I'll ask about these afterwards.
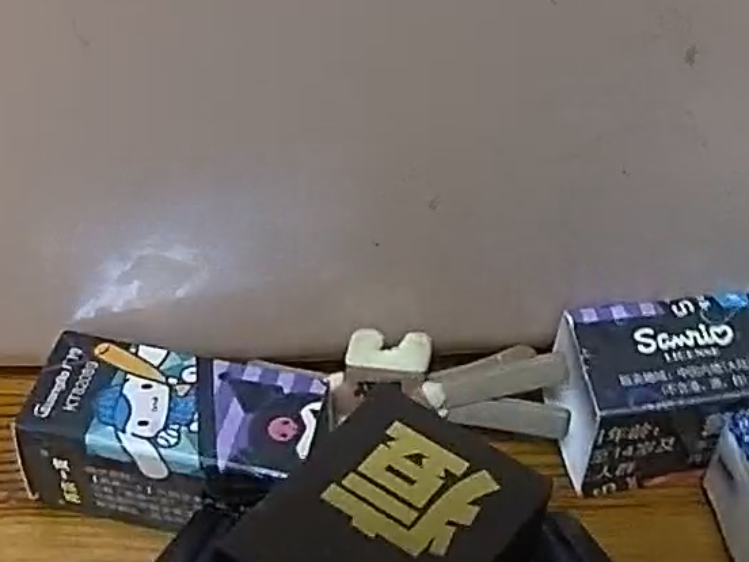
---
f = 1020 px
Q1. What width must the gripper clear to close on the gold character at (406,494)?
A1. 1.6 cm

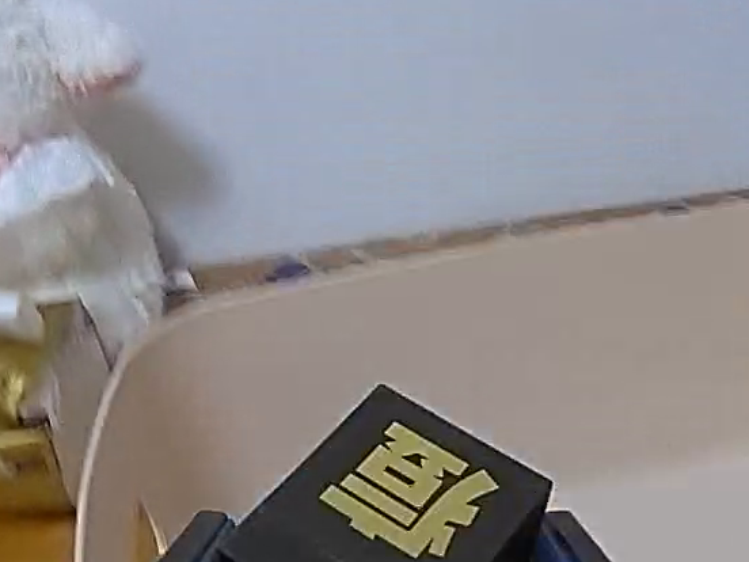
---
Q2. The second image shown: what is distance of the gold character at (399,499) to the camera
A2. 13.7 cm

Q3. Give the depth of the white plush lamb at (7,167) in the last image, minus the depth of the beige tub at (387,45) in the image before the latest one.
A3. 35.5 cm

